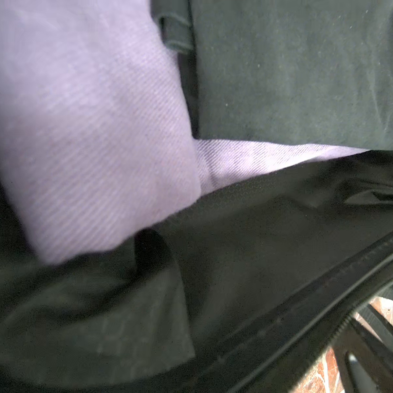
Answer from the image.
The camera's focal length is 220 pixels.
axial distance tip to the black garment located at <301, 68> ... 47 mm
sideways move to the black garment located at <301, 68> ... right: 36 mm
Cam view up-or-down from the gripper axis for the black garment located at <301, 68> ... up
